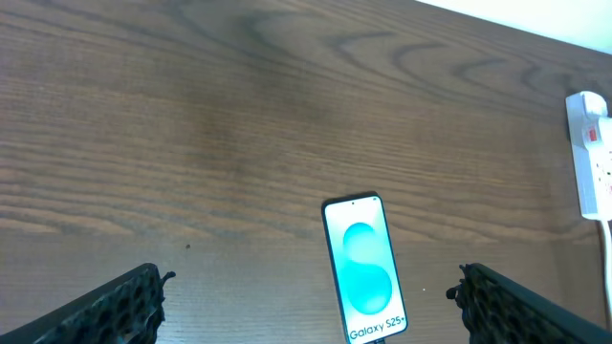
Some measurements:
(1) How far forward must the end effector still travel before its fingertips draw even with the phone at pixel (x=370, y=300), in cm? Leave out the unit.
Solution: 17.5
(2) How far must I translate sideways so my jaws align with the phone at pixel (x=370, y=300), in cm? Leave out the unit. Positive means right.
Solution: 6.9
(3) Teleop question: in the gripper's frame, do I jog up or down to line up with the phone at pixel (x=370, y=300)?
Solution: down
